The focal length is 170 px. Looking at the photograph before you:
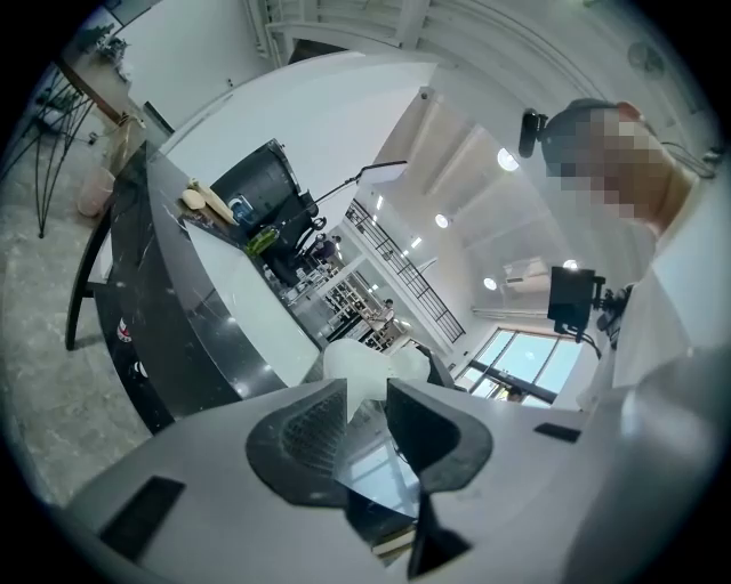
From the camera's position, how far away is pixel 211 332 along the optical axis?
0.177 metres

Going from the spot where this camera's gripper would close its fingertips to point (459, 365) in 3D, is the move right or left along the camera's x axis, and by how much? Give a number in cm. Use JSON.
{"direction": "right", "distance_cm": 333.1}

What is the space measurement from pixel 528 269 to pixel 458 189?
347.4 cm

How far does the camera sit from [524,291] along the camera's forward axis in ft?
15.271

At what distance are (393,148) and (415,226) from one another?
3235mm

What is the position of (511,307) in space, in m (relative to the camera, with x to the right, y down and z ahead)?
(5.247, 0.465, 5.243)

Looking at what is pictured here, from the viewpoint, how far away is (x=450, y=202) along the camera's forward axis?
5628 millimetres

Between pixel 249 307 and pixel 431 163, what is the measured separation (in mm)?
7107

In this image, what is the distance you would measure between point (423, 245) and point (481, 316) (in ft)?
12.805

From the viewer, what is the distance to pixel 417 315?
6233 mm

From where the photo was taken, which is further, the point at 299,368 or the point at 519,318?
the point at 519,318

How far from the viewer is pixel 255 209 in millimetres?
1224

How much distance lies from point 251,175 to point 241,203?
2.450ft

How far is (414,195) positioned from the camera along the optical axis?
6190 mm

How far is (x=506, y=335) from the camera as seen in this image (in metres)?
5.231

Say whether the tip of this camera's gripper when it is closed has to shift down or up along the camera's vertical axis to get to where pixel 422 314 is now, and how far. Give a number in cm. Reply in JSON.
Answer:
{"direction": "down", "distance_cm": 67.7}

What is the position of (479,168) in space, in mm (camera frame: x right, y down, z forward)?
(3349, -3797, 3955)

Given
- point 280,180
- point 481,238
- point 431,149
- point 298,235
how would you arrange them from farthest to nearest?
point 481,238
point 431,149
point 298,235
point 280,180

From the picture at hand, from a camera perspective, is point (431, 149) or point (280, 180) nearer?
point (280, 180)

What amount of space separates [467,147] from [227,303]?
6.387 metres

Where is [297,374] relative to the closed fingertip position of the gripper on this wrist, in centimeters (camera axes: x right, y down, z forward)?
(-14.9, 11.0, 21.0)

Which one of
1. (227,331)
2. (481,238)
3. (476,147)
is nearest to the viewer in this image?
(227,331)

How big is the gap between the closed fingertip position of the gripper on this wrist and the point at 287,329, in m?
0.415

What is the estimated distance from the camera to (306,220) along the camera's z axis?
71.77 inches

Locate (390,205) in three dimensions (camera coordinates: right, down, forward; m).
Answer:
(0.928, -3.605, 6.521)

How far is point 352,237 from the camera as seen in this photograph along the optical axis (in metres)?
5.816

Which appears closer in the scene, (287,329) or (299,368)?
(299,368)
